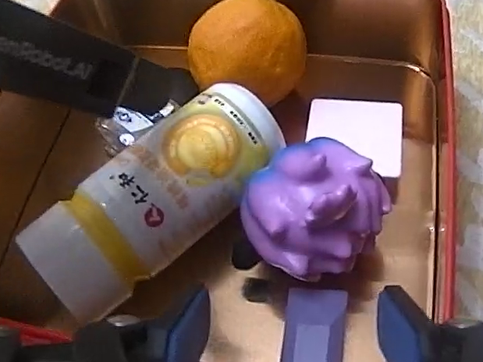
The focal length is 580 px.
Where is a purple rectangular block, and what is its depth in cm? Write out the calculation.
Location: (314, 311)
Edge pixels: (285, 330), (343, 335)
Span in the image = sqrt((343 - 285)^2 + (335 - 330)^2) = 58 px
Real span: about 2.1 cm
Distance from the camera = focal length * real span / span in the image = 580 * 2.1 / 58 = 21.0 cm
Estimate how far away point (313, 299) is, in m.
0.208
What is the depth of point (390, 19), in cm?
27.0
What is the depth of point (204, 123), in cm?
21.9
